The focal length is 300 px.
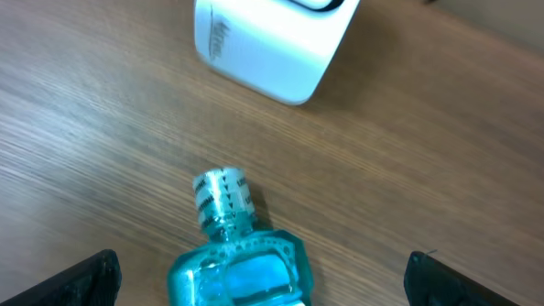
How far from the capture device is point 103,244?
0.572ft

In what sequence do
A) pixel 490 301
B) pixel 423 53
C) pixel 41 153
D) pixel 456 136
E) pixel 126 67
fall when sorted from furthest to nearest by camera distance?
pixel 423 53
pixel 456 136
pixel 126 67
pixel 41 153
pixel 490 301

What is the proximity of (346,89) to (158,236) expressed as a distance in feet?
0.564

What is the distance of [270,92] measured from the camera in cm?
21.3

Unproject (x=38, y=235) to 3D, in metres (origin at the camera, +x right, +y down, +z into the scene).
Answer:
(-0.139, 0.049, 0.170)

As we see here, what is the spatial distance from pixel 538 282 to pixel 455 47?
0.192 meters

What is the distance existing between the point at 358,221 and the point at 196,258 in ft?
0.365

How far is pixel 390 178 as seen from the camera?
216 millimetres

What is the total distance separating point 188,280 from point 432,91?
9.08 inches

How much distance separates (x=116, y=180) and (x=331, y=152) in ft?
0.482

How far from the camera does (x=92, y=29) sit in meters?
0.218

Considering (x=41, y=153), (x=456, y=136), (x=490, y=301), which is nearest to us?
(x=490, y=301)

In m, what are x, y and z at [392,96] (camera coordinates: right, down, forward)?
(0.095, -0.045, 0.239)

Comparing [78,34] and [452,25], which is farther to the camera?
[452,25]

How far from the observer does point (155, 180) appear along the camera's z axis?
0.625 ft

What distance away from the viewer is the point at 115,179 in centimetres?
18.7

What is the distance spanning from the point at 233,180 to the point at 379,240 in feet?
0.360

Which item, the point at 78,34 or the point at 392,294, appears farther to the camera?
the point at 78,34

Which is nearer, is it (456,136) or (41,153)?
(41,153)

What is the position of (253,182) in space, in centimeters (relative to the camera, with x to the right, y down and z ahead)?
(-1.3, 2.0, 20.0)

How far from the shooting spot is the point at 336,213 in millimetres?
202

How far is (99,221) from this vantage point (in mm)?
178

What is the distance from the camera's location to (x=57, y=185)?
0.181 m
